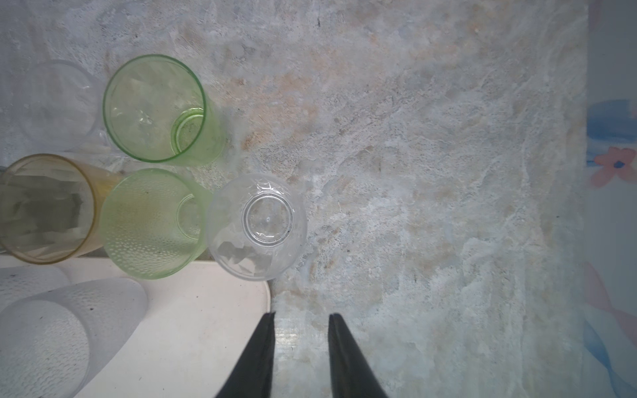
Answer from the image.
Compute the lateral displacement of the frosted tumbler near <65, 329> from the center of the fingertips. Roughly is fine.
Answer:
0.16 m left.
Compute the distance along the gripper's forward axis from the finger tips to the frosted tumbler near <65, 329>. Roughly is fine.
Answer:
~0.04 m.
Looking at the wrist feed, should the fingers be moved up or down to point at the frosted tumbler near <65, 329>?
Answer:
Down.
